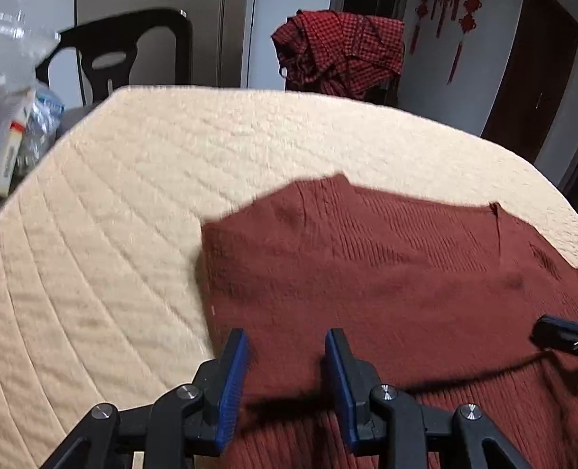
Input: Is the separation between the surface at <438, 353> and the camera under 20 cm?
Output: yes
